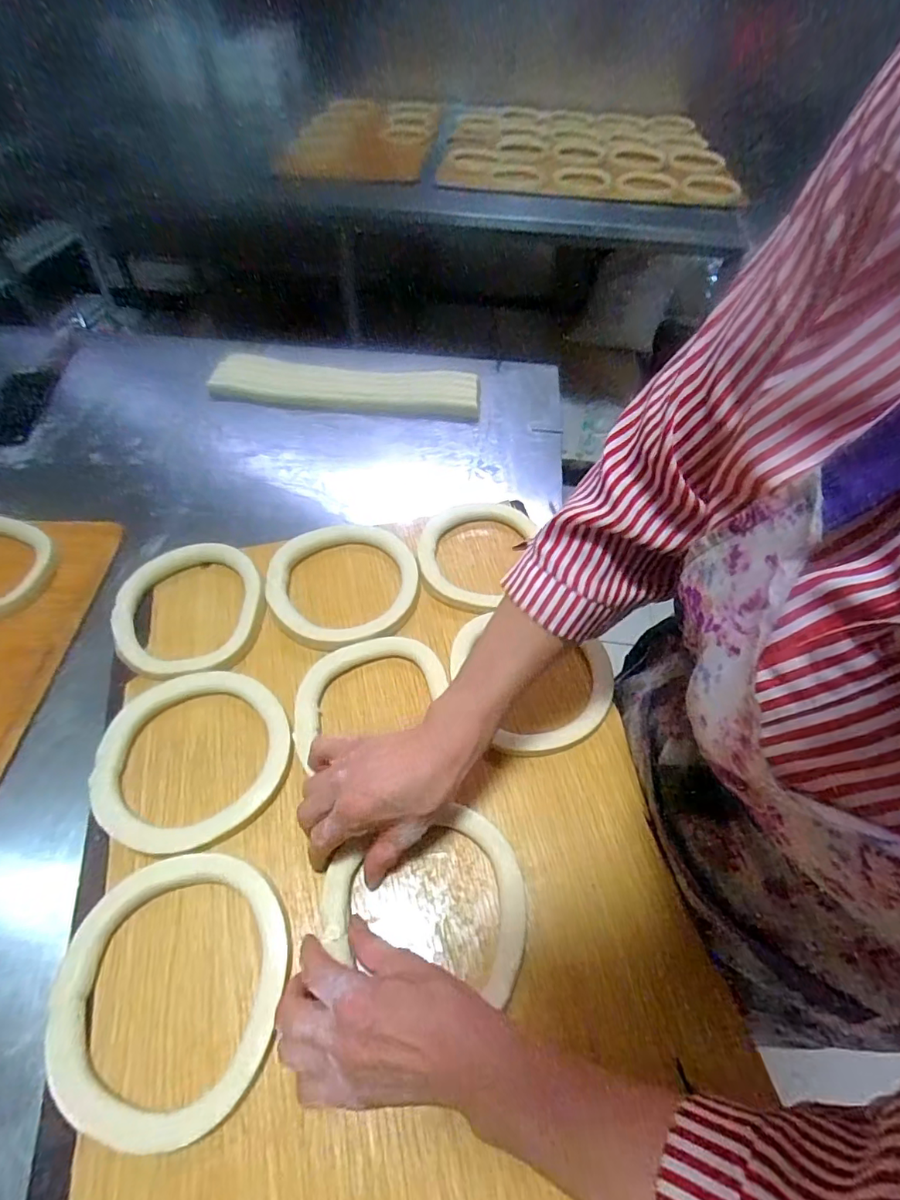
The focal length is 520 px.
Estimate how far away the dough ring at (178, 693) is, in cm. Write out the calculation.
Opposite edges: (94, 760), (290, 760)
Real size ≈ 16.8 cm
Size in the image = 290 - 94 = 196 px
Distance = focal length × real size / size in the image = 520 × 16.8 / 196 = 44.6 cm
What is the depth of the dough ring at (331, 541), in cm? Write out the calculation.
Opposite edges: (265, 587), (418, 587)
Real size ≈ 16.2 cm
Size in the image = 418 - 265 = 153 px
Distance = focal length × real size / size in the image = 520 × 16.2 / 153 = 55.1 cm
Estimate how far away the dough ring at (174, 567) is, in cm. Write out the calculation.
Opposite edges: (110, 614), (260, 614)
Real size ≈ 15.2 cm
Size in the image = 260 - 110 = 150 px
Distance = focal length × real size / size in the image = 520 × 15.2 / 150 = 52.7 cm
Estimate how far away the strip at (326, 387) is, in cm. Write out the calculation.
Opposite edges: (210, 375), (480, 399)
Real size ≈ 40.2 cm
Size in the image = √((480 - 210)² + (399 - 375)²) = 271 px
Distance = focal length × real size / size in the image = 520 × 40.2 / 271 = 77.1 cm
